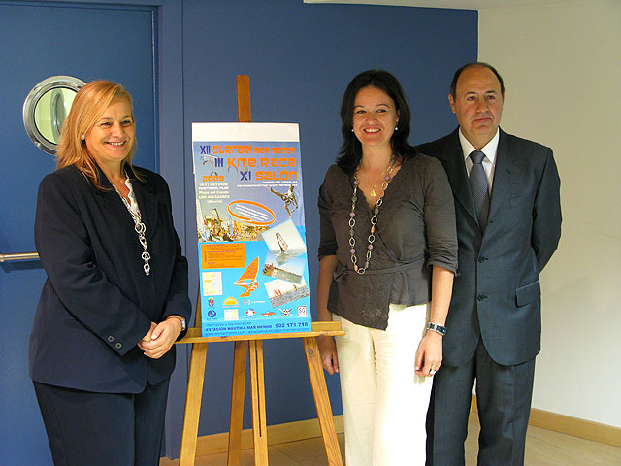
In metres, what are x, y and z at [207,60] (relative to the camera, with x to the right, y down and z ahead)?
(-0.54, -0.90, 3.48)

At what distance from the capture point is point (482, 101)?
8.23 feet

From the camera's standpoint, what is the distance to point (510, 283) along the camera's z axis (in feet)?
8.02

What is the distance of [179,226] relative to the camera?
345cm

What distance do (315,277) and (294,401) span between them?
0.71 m

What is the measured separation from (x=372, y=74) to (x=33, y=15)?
1.81 metres

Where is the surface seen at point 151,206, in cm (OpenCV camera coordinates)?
(-53, -9, 222)

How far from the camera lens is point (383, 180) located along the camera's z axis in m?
2.39

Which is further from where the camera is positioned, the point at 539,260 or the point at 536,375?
the point at 536,375

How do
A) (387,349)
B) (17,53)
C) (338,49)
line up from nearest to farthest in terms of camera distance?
(387,349) → (17,53) → (338,49)

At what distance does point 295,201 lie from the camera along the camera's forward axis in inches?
96.2

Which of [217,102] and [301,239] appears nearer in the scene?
[301,239]

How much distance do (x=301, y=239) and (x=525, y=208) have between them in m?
0.84

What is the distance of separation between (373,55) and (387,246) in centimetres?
186

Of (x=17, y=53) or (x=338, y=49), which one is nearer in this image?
(x=17, y=53)

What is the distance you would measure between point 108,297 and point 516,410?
1.54m

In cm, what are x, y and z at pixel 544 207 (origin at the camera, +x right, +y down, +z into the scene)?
(88, -10, 251)

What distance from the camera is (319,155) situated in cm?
376

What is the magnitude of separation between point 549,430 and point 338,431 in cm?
124

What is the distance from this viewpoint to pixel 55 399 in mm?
1938

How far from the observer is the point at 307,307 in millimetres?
2406

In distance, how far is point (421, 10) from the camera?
3.93 metres

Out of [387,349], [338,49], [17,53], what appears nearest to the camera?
[387,349]
